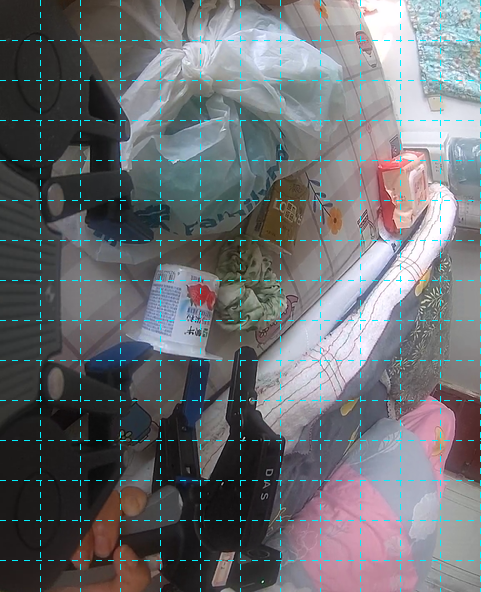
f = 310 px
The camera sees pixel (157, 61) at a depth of 0.118 m.
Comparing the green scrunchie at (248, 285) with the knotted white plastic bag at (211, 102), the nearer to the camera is the knotted white plastic bag.
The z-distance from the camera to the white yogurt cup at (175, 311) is 0.211 m.
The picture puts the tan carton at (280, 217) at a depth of 0.281 m.
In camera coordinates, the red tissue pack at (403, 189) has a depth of 0.433 m.
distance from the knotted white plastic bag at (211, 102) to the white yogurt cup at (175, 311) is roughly 0.136 m
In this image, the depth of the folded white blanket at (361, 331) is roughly 0.404 m.
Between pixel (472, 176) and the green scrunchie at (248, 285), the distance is 1.618 m.
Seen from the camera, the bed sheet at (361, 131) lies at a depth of 0.407 m.
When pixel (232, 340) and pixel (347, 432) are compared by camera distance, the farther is pixel (347, 432).
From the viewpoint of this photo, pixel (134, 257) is 0.220 m away.
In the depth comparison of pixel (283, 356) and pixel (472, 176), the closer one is pixel (283, 356).
